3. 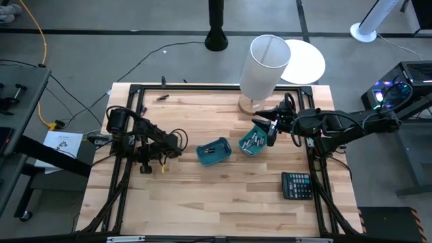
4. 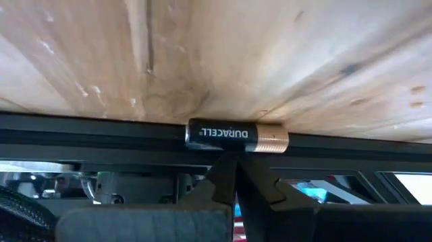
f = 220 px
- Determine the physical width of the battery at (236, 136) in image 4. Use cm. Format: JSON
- {"value_cm": 1.4}
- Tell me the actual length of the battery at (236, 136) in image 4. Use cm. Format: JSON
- {"value_cm": 4.9}
